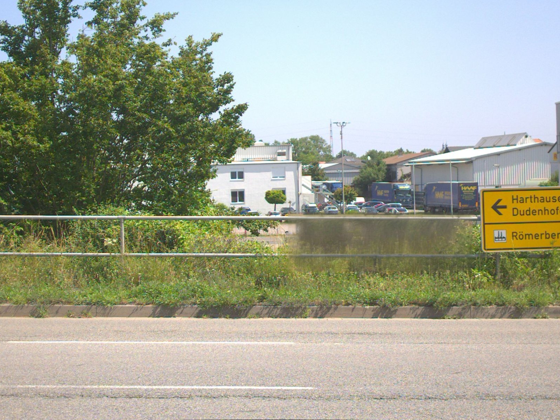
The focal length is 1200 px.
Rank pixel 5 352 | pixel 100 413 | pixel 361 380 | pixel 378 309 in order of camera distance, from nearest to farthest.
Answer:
pixel 100 413 → pixel 361 380 → pixel 5 352 → pixel 378 309

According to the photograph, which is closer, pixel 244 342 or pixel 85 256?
pixel 244 342

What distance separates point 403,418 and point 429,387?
4.79 feet

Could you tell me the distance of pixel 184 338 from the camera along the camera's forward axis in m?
13.1

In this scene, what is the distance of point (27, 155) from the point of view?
21114 millimetres

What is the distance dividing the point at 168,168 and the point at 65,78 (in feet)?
9.49

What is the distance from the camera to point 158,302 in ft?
53.0

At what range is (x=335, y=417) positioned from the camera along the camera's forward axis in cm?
822

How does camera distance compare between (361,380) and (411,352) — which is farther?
(411,352)

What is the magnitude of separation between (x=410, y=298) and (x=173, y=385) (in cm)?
703

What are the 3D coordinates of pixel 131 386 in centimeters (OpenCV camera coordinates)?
(-118, 139, 951)

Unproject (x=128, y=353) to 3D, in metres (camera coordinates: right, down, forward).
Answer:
(-1.48, 1.40, 11.76)

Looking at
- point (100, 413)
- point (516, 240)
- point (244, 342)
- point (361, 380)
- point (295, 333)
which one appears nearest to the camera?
point (100, 413)

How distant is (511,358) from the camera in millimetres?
11511

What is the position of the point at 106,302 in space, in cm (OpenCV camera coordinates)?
(-233, 124, 1611)

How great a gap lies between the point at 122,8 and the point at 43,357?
12.8 metres

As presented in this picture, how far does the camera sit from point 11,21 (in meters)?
22.7

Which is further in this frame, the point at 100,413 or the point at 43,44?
the point at 43,44

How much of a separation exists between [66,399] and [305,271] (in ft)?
33.4

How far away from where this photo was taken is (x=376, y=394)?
930 cm

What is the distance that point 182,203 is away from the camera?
22833 millimetres

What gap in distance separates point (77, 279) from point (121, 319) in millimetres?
1017

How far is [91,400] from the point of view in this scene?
29.1 ft
